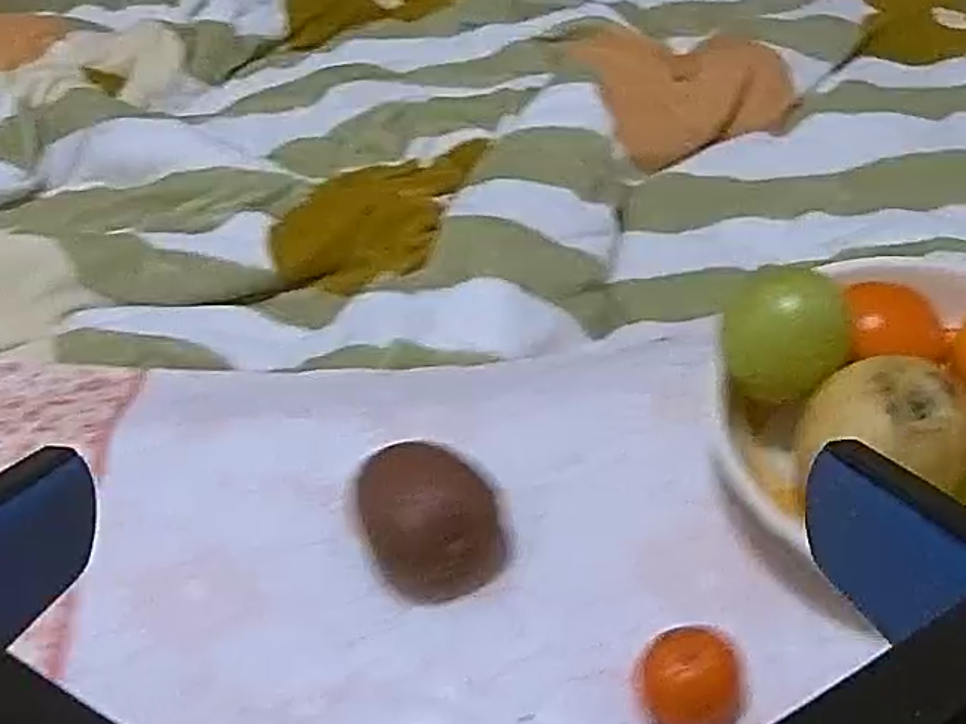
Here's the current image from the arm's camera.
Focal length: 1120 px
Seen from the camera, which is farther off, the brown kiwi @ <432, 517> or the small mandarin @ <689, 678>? The brown kiwi is further.
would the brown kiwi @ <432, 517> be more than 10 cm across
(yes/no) No
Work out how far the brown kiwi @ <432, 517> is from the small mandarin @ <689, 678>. Estimated: 11.0 cm.
